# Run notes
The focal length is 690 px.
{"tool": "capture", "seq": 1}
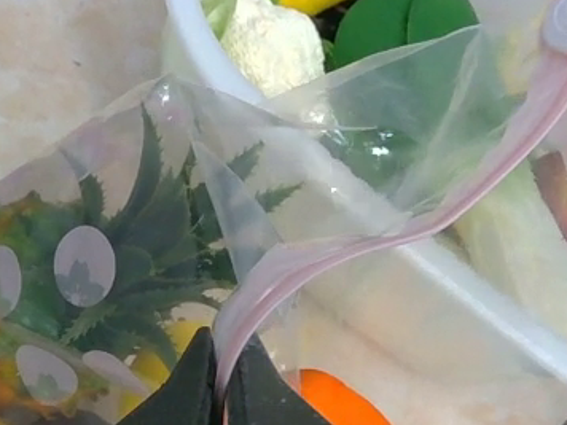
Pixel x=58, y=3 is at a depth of 43 centimeters.
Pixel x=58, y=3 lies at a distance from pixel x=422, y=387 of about 34 centimeters.
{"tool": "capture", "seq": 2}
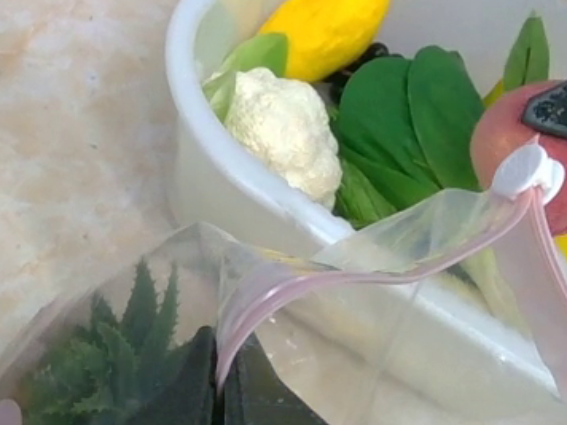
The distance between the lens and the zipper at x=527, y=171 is 19 centimeters.
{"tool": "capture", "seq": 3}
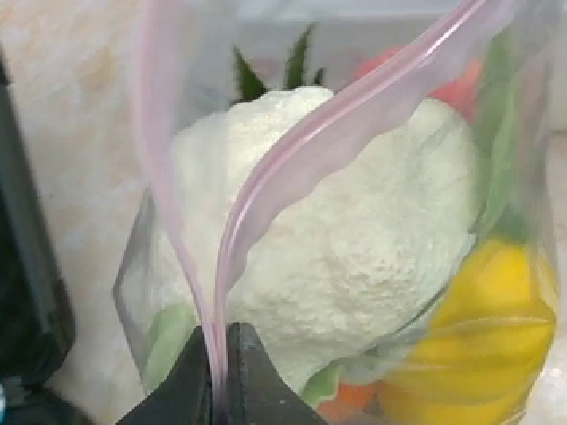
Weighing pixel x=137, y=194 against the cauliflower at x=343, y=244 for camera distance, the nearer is the cauliflower at x=343, y=244.
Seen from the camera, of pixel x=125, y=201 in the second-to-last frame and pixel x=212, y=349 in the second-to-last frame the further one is pixel x=125, y=201 in the second-to-last frame.
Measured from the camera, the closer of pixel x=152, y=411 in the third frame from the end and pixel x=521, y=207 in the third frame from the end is pixel x=152, y=411 in the third frame from the end.
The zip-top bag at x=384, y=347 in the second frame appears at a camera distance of 42 centimeters.
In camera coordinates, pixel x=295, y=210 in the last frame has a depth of 15 centimeters.
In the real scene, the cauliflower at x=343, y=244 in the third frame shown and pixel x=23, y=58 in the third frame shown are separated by 50 centimeters, point to point.
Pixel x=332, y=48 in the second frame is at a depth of 48 centimeters.
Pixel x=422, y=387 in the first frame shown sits 45 centimeters from the camera.
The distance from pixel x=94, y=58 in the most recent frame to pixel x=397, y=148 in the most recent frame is 44 centimeters.
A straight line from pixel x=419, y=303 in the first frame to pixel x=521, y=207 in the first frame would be 8 centimeters long.
